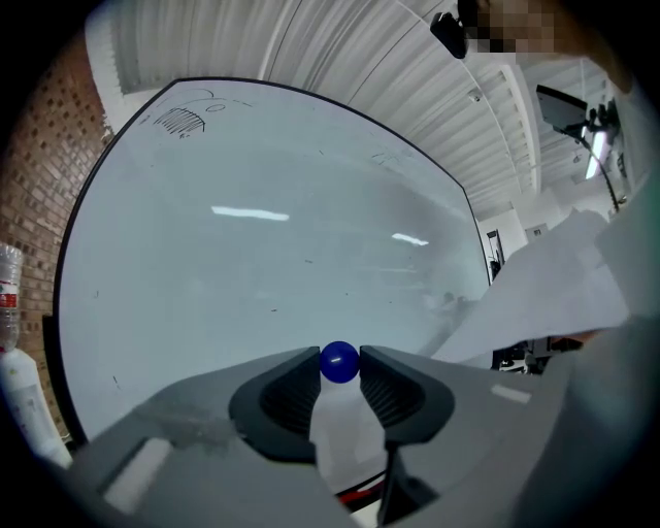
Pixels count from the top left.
Query: What's the z-distance of pixel column 362, row 246 from the camera? Answer in inches. A rough figure will do.
Result: Roughly 10 inches.
Query: Where along the depth axis is pixel column 389, row 218, counting from the camera? Answer in inches. A rough figure will do.
Result: About 11 inches from the camera.
Query: Check whether the distance from the camera to pixel column 201, row 276 exceeds 10 inches. Yes or no?
Result: no
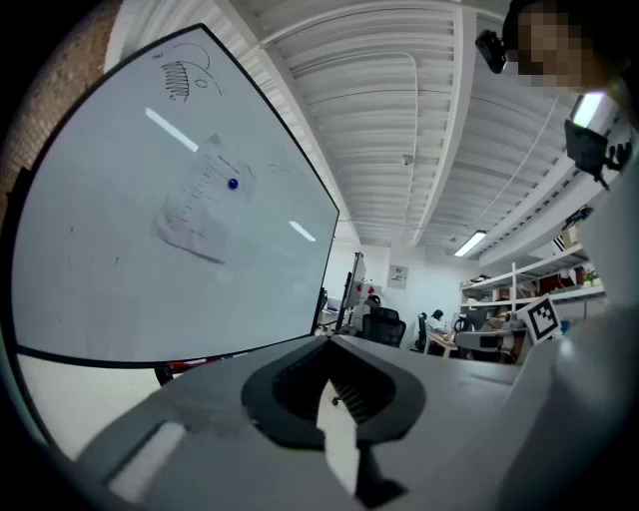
Query: What's the z-distance of the paper @ column 200, row 205 from the camera? Answer in inches. A rough figure will do.
Result: Roughly 13 inches.
Query: Where along the depth axis is pixel column 441, row 249, counting from the camera? Answer in inches. A rough figure will do.
Result: About 102 inches from the camera.
Query: Check whether the distance from the camera to pixel column 455, row 296 exceeds 200 inches. Yes or no?
Result: no
